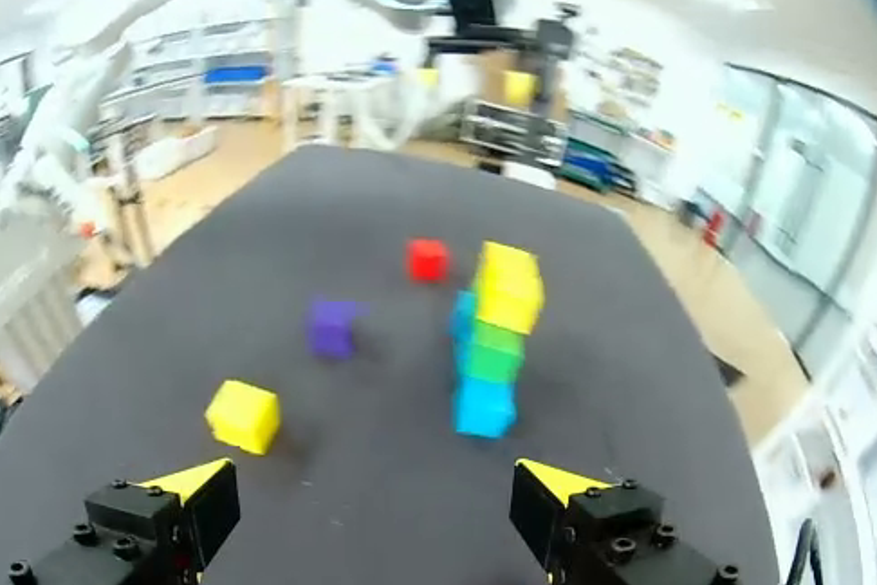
Adding atmospheric haze in post, where far objects fade toward gray, which of the green cube at pixel (x=495, y=352) or the red cube at pixel (x=426, y=255) would keep more of its original color? Format: JSON
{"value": "the green cube"}
To set a cup at the far right of the pair in the image, next to which object should it go, the yellow cube at pixel (x=242, y=416) or the red cube at pixel (x=426, y=255)? Format: JSON
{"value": "the red cube"}
When passing the red cube at pixel (x=426, y=255) over to the yellow cube at pixel (x=242, y=416), does the object travel rightward in the photo? Format: JSON
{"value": "no"}
Would a rightward swipe starting at the purple cube at pixel (x=331, y=316), as seen by the camera, head toward the green cube at pixel (x=495, y=352)? Format: JSON
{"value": "yes"}
Pulled directly away from the camera, would the red cube at pixel (x=426, y=255) lead the way ahead of the green cube at pixel (x=495, y=352)? Format: JSON
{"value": "yes"}
